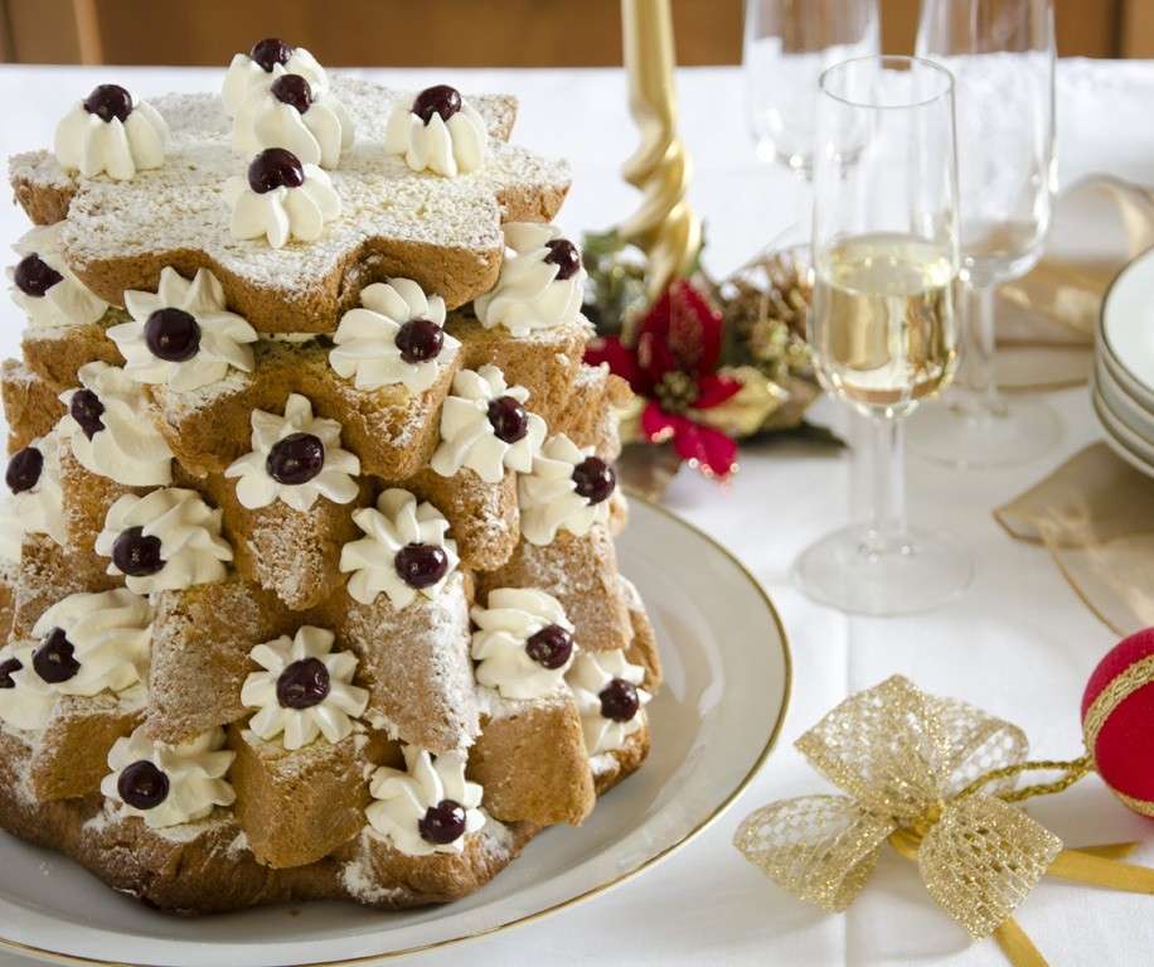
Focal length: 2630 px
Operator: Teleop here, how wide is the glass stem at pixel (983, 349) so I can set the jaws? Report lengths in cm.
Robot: 1.1 cm.
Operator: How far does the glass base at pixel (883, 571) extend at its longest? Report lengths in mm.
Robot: 67 mm.
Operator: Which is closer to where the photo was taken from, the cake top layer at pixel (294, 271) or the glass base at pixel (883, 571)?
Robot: The cake top layer.
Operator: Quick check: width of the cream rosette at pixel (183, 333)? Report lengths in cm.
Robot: 4.2 cm.
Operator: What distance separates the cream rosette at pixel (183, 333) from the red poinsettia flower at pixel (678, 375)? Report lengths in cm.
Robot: 32.5 cm.
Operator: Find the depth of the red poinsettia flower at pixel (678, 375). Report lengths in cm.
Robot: 103.4 cm.
